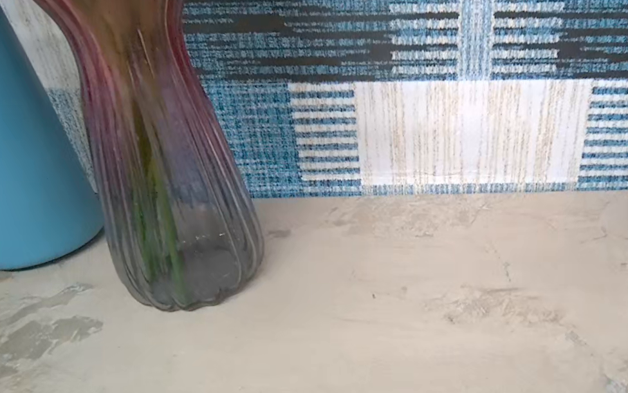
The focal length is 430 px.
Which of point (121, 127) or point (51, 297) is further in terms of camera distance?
point (51, 297)

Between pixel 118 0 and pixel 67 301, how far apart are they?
0.23 meters

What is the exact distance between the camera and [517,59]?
42.5 cm

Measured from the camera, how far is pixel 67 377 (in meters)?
0.32

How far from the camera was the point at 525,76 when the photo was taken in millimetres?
429

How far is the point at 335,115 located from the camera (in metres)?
0.49

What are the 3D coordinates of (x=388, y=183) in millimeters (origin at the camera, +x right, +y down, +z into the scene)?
(89, -14, 512)

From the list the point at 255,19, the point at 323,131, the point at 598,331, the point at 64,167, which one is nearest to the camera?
the point at 598,331

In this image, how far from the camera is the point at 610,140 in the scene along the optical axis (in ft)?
1.40

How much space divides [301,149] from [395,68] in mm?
136

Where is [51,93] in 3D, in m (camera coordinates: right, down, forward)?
(-0.264, -0.098, 0.554)

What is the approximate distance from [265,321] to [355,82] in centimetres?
25.8

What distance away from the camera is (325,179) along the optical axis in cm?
52.8

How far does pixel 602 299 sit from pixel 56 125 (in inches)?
18.24

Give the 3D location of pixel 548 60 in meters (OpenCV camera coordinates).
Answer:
(0.242, -0.134, 0.417)

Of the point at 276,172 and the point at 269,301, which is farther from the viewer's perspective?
the point at 276,172

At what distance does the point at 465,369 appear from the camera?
10.13 inches

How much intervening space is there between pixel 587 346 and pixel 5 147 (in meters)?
0.45

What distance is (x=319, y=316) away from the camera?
0.33 meters

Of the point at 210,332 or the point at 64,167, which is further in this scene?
the point at 64,167

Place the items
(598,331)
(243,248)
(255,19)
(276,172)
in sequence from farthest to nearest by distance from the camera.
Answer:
(276,172) → (255,19) → (243,248) → (598,331)

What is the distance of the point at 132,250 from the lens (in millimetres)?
341

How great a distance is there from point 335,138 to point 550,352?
322mm
